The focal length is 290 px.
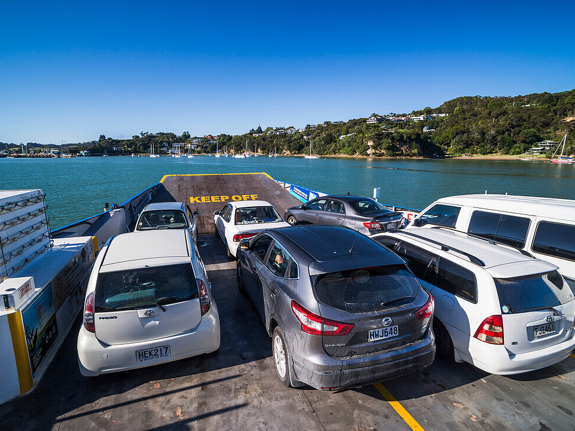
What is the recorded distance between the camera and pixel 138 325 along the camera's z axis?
131 inches

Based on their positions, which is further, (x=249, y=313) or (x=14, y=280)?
(x=249, y=313)

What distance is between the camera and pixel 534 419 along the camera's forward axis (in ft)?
10.6

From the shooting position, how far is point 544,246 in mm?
4967

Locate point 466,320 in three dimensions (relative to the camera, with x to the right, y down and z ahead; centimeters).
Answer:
(216, 128, 365)

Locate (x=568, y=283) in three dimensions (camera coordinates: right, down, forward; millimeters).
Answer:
(4268, 1037, 4637)

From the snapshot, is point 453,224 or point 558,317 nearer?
point 558,317

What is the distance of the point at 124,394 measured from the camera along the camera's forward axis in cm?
342

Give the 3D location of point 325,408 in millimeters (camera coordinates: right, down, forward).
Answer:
(418, 2145, 3276)

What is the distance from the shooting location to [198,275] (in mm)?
3790

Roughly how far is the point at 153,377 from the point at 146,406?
1.68 ft

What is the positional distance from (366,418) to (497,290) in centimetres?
206

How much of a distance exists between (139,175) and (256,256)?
70733mm

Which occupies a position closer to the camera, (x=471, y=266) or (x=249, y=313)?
(x=471, y=266)

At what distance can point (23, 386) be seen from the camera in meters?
3.25

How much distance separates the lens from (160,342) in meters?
3.42

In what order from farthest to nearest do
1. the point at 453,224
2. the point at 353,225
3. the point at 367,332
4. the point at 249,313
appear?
the point at 353,225 → the point at 453,224 → the point at 249,313 → the point at 367,332

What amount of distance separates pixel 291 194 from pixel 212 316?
1340cm

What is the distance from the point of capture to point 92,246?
6.34 metres

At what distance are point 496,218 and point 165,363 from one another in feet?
20.2

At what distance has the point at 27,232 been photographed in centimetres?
421

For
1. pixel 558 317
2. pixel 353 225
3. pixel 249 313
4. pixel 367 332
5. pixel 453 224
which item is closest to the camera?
pixel 367 332

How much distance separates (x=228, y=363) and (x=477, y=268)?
11.3ft
